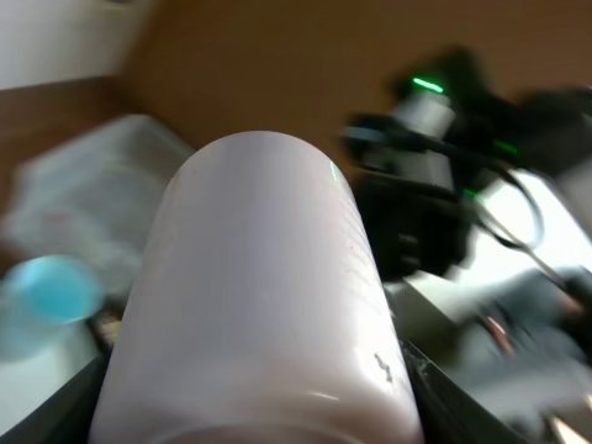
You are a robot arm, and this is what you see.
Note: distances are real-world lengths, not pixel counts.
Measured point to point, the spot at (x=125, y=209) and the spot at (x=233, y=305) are 64 centimetres apart.
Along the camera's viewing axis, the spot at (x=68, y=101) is 76 centimetres out.
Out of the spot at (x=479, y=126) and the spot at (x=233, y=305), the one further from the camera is the spot at (x=479, y=126).
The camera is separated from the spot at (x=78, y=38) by 75 centimetres.
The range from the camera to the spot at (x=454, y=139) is 35 centimetres.
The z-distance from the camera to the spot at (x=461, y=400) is 8 centimetres.
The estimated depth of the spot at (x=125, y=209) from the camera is 65 centimetres.
